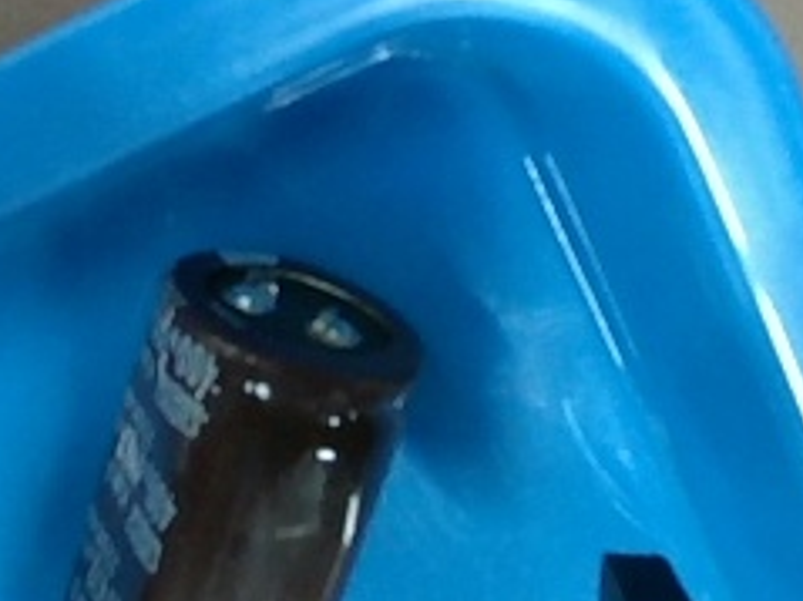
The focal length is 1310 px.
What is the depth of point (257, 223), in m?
0.154
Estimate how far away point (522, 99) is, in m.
0.147
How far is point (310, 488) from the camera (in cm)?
13.1
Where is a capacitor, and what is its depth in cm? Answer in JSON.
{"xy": [223, 579], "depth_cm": 13.4}
